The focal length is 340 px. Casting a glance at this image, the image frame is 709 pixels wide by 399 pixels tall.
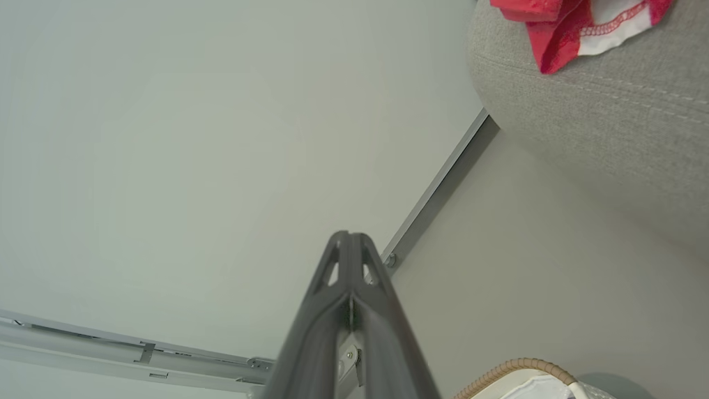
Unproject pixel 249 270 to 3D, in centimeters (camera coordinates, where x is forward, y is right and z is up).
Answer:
(74.0, -23.1, -15.8)

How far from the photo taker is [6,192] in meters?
0.539

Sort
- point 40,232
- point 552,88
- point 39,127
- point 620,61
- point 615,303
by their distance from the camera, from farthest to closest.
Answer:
point 40,232
point 39,127
point 615,303
point 552,88
point 620,61

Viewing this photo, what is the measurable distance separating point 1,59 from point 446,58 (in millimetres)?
692

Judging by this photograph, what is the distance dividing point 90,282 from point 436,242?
73.8cm

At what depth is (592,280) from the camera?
468mm

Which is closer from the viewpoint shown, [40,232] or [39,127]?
[39,127]

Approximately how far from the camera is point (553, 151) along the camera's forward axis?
29.4cm

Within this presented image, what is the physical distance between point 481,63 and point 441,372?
54.1 centimetres

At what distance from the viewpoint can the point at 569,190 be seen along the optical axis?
1.783ft

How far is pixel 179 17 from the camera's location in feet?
1.631

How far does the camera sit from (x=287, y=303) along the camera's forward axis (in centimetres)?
80.8

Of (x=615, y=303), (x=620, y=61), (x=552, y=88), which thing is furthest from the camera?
(x=615, y=303)

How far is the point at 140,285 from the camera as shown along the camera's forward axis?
693 mm

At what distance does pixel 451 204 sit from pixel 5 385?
0.932 meters

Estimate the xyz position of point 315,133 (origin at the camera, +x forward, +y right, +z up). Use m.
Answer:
(0.627, -0.071, 0.120)

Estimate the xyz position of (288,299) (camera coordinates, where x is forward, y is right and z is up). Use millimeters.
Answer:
(802, -156, -240)

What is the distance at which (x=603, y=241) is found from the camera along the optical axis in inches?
18.68

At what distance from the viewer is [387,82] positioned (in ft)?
2.008

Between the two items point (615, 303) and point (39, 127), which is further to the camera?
point (39, 127)

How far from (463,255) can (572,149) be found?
0.456 meters

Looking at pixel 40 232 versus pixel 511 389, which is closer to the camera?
pixel 511 389

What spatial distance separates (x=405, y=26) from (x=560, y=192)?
14.47 inches
